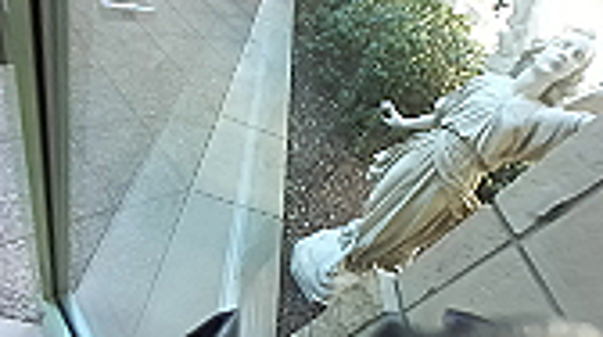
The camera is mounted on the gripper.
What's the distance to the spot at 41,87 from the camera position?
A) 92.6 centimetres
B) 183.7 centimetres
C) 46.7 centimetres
C
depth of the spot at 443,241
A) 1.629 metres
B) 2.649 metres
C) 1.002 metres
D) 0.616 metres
D
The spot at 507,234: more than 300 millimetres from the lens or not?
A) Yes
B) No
A
